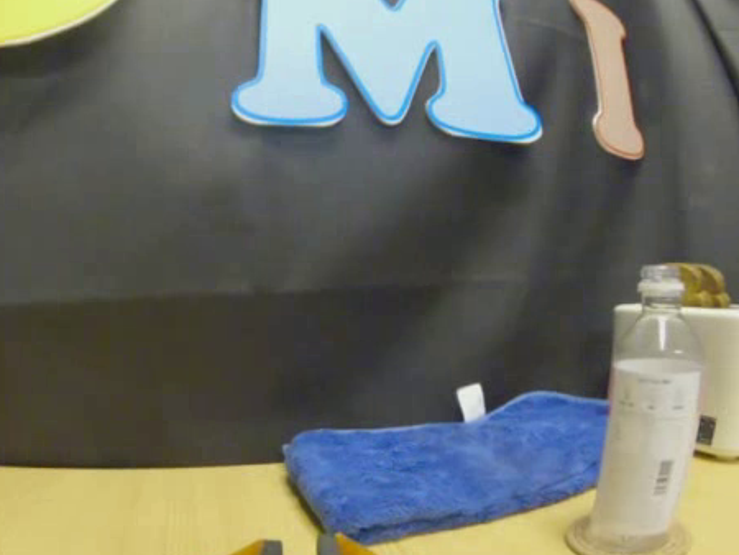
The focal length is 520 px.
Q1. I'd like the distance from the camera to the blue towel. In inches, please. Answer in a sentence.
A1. I'd say 17.2 inches.

